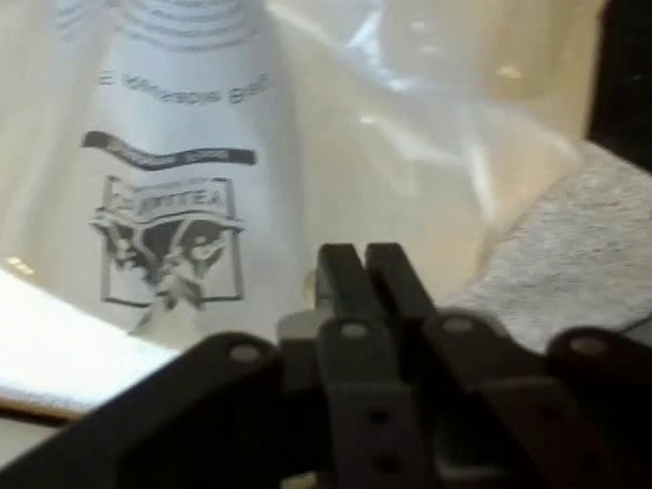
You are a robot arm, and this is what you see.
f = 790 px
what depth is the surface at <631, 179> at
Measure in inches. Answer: It's about 58.3 inches away.
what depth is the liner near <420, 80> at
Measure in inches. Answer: It's about 7.1 inches away.
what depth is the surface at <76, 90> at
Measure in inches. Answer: It's about 11.5 inches away.
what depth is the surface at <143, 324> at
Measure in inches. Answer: It's about 11.3 inches away.
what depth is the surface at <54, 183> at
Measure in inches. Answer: It's about 10.8 inches away.
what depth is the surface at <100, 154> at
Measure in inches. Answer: It's about 11.7 inches away.
